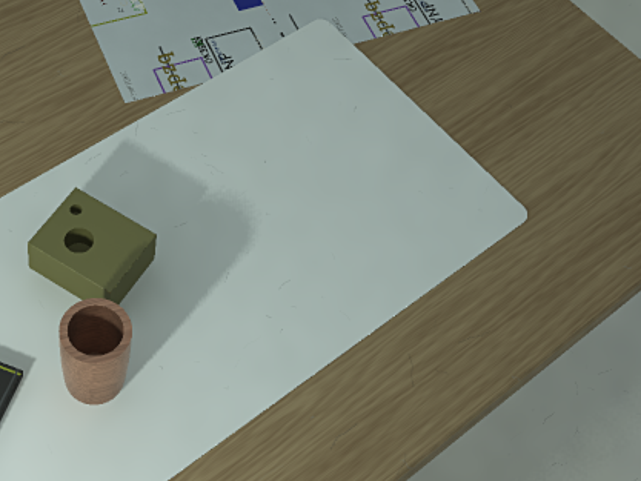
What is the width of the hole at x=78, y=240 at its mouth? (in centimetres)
About 1.9 cm
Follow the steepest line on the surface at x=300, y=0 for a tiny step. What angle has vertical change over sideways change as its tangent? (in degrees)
About 0 degrees
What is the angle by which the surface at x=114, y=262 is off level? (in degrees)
About 0 degrees
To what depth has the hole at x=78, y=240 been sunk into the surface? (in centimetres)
About 1.9 cm
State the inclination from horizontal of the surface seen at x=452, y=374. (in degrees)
About 0 degrees
